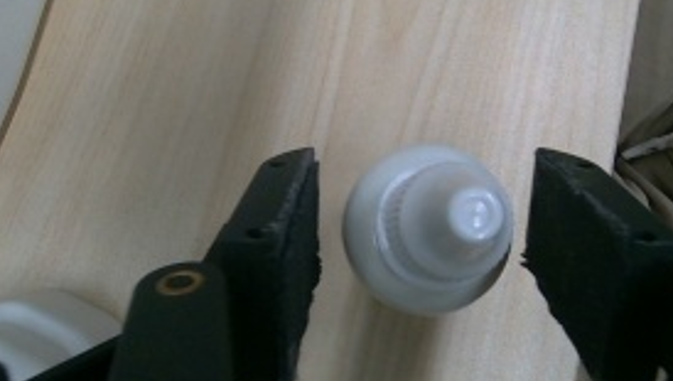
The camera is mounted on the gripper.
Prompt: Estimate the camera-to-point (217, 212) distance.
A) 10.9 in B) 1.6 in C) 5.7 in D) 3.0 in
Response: C) 5.7 in

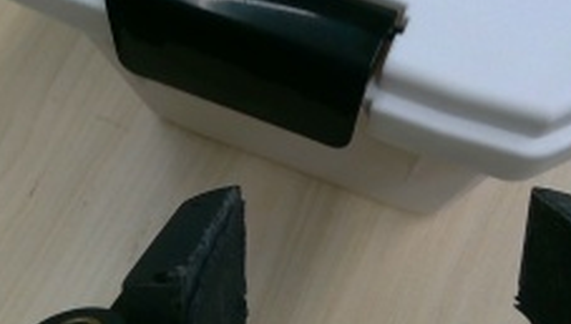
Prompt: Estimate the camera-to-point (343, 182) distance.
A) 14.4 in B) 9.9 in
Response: B) 9.9 in

